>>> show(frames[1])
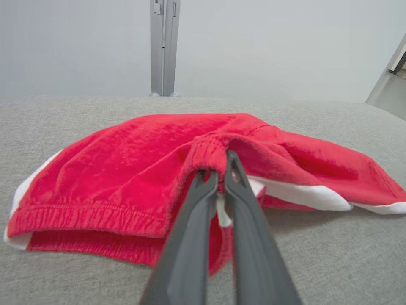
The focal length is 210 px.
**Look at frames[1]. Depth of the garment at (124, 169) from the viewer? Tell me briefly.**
It's 180 millimetres away.

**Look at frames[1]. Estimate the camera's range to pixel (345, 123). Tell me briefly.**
Somewhere near 396 millimetres.

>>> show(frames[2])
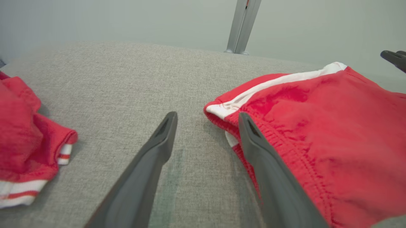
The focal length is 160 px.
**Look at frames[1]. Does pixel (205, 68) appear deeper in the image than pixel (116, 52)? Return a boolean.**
True

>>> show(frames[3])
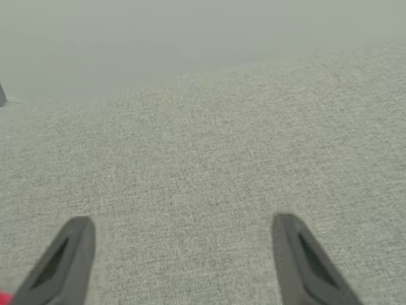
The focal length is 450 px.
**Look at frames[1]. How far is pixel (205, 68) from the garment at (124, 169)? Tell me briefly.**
That's roughly 573 millimetres.

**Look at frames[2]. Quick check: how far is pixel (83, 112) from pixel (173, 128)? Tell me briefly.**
About 117 millimetres, straight-line.

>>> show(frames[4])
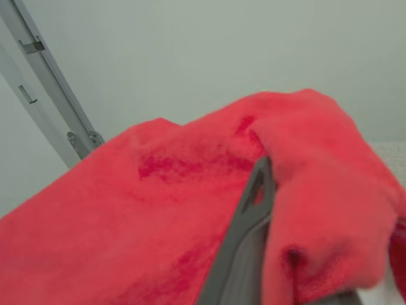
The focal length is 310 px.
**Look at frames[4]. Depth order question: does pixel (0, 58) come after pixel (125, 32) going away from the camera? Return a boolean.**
False

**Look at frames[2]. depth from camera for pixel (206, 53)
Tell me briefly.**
About 274 millimetres.

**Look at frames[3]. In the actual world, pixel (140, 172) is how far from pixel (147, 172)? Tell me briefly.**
Around 4 millimetres.

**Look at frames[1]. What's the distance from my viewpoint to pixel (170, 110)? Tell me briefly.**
It's 335 millimetres away.

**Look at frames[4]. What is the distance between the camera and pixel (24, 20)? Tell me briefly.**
799 millimetres, roughly.

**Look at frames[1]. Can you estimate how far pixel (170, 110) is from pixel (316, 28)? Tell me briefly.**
Estimated: 661 millimetres.

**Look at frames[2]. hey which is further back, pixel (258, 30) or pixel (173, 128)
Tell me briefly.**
I think pixel (258, 30).

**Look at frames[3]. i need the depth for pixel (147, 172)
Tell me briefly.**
The camera is 257 millimetres from pixel (147, 172).

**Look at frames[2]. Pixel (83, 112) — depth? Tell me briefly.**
Somewhere near 149 millimetres.

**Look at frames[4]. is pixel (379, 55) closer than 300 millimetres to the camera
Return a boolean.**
False

